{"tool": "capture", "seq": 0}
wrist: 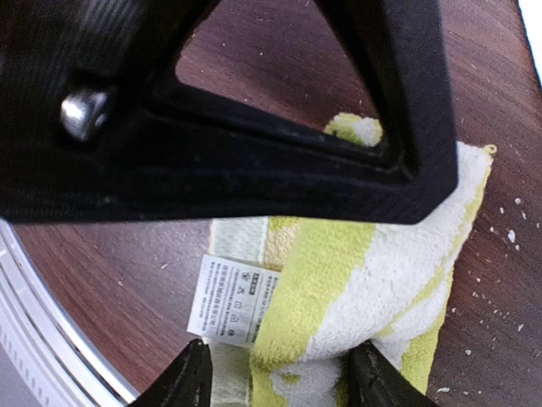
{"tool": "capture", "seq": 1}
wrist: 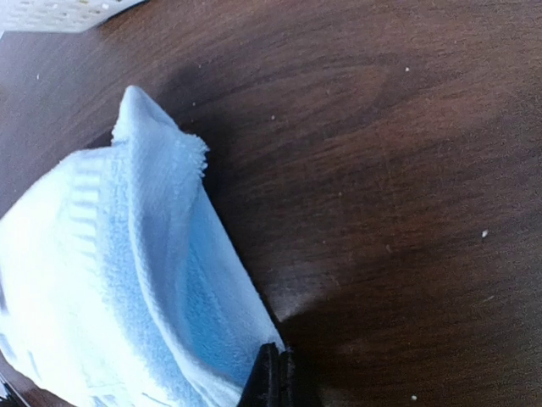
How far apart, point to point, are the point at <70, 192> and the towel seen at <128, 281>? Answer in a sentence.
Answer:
The estimated distance from the towel seen at <128, 281> to the point at <70, 192> is 4.6 cm.
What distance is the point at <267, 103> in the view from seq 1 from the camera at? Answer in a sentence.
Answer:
The distance between the lens and the point at <267, 103> in the view from seq 1 is 9.5 cm.
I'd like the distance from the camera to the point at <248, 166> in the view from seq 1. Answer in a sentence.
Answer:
Seen from the camera, the point at <248, 166> in the view from seq 1 lies at a depth of 9.8 cm.
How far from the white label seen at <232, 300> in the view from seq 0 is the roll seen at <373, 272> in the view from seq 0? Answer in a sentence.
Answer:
The roll seen at <373, 272> in the view from seq 0 and the white label seen at <232, 300> in the view from seq 0 are 6.0 cm apart.
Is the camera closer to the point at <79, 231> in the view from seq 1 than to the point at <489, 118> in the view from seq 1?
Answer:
No.
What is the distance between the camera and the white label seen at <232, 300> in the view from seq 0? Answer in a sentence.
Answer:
The white label seen at <232, 300> in the view from seq 0 appears at a camera distance of 10.9 cm.
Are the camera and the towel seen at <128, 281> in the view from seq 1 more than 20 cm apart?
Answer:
No.
